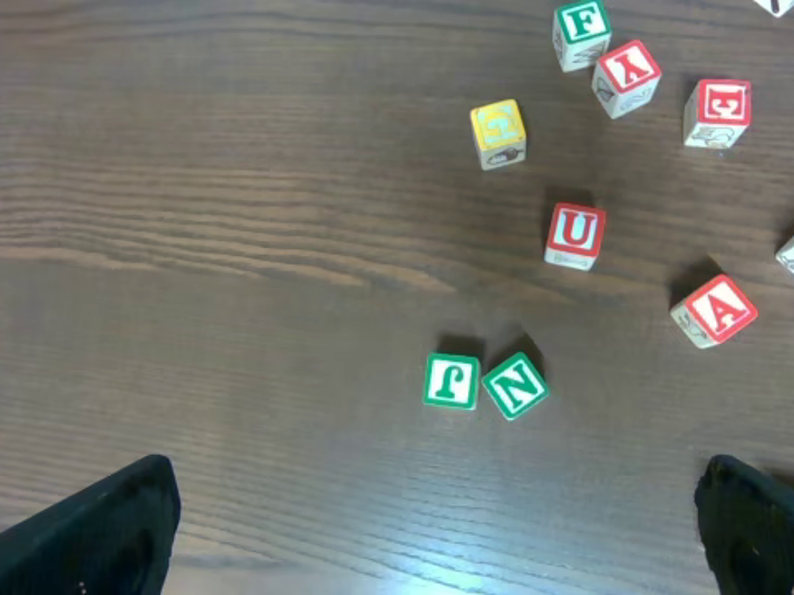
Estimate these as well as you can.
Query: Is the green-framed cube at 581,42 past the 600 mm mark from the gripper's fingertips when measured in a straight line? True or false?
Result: False
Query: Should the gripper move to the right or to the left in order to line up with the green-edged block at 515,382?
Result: Right
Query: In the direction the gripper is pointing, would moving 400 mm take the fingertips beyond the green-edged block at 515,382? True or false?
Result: True
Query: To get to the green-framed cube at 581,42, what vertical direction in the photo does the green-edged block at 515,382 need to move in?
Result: Up
